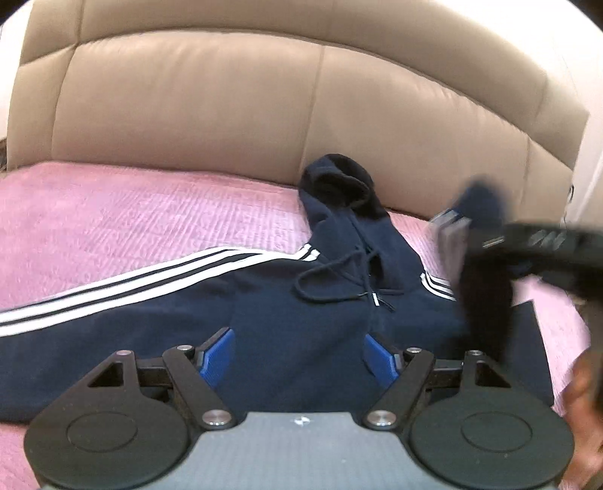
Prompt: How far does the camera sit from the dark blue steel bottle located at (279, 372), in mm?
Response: not in the image

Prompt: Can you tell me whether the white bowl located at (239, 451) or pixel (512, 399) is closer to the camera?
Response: not found

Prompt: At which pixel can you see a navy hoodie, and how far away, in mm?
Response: (286, 316), 340 millimeters

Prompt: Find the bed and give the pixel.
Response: (132, 210)

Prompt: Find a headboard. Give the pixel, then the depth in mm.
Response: (226, 105), 507 millimeters

